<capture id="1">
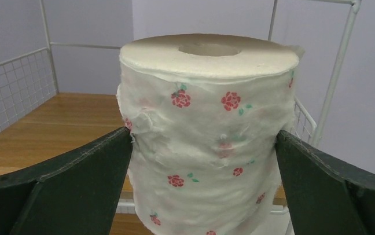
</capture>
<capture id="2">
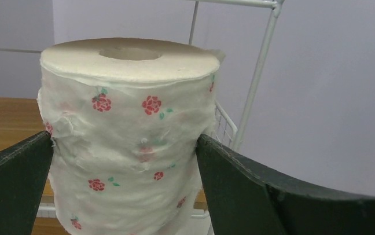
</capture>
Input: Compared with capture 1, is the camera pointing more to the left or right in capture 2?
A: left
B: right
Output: B
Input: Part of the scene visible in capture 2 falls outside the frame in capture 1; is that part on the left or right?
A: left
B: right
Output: B
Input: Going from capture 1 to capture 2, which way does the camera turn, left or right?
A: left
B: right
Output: B
